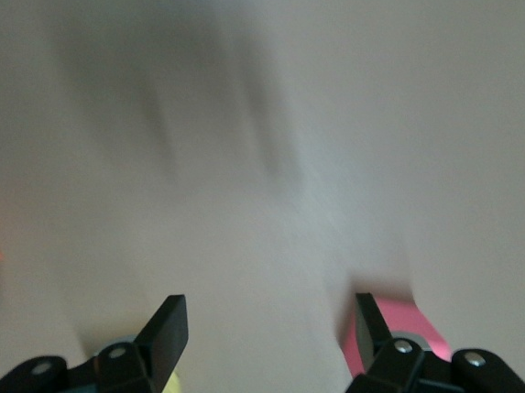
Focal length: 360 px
[request] how much further forward from the jaw tips to the pink block at (403, 317)
Report lengths in centimeters.
[reply] 12.8 centimetres.
[request] How much should the claw move across and up or down to aim at the pink block at (403, 317), in centimeters?
[reply] Right: 10.5 centimetres and down: 7.8 centimetres.
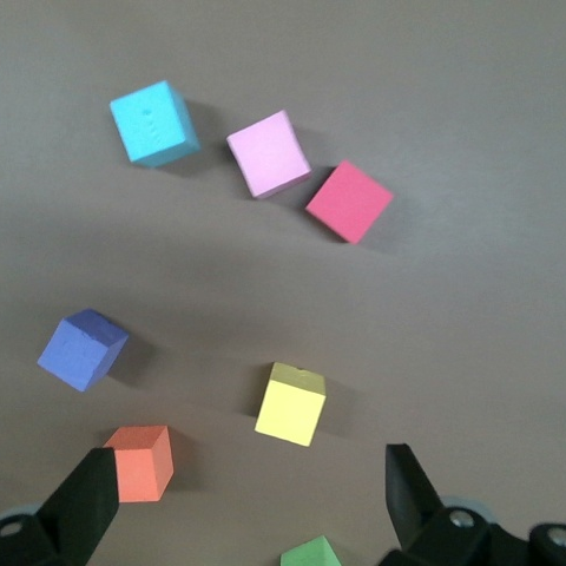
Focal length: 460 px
[request] how much further forward from the jaw tips to the red block at (142, 447)
Report lengths in centimeters.
[reply] 31.3 centimetres.
[request] How much should the claw move across and up or down to aim at the light blue block at (152, 118), in centimeters?
[reply] Left: 11.0 centimetres and up: 18.6 centimetres.
